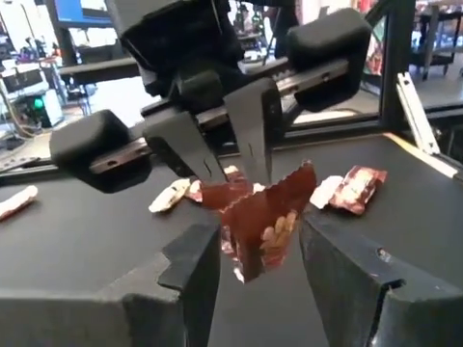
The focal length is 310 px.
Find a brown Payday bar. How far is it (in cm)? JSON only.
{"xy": [363, 179], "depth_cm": 38.6}
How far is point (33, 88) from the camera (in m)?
3.856
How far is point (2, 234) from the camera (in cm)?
40.9
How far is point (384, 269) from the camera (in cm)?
6.6
